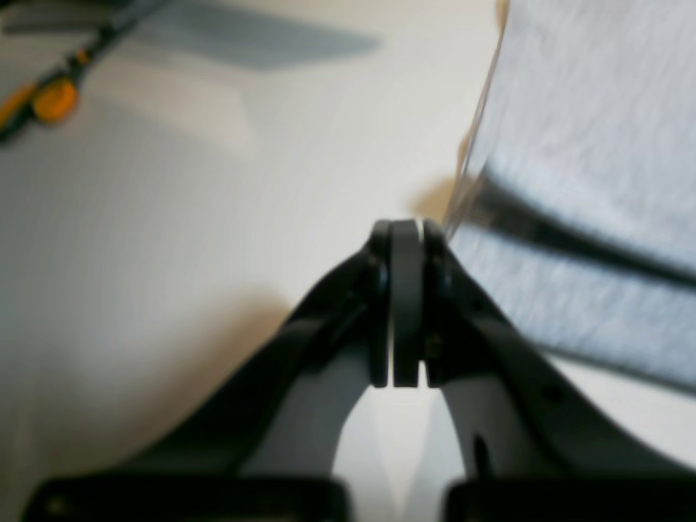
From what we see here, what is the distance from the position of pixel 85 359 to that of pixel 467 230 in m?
0.21

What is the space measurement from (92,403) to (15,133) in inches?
11.11

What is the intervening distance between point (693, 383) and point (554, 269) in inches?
2.75

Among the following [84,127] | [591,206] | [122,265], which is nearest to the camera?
[591,206]

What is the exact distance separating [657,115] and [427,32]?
0.644 ft

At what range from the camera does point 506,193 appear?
20.4 centimetres

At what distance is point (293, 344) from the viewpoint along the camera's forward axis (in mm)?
76

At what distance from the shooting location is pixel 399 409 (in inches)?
6.50

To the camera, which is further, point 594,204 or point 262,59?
point 262,59

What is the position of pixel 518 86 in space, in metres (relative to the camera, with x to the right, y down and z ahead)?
(0.115, -0.118, 0.254)

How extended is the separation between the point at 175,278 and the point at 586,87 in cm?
28.0

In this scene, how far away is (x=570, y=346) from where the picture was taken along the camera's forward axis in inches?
6.13

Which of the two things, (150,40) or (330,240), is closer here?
(330,240)

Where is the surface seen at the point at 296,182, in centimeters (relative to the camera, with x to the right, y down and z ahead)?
(-3.2, -5.1, 26.4)

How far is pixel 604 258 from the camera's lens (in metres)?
0.17

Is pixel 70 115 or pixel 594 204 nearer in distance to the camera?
pixel 594 204

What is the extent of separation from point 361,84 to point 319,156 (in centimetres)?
8.0

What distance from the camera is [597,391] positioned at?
0.14 metres

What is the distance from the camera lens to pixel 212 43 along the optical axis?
40.7 cm

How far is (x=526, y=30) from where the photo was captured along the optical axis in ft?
0.95

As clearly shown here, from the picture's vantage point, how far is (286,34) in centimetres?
38.8

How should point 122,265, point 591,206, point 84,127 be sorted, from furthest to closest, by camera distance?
1. point 84,127
2. point 122,265
3. point 591,206

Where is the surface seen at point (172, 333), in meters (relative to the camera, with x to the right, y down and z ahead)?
(-0.091, 0.038, 0.221)
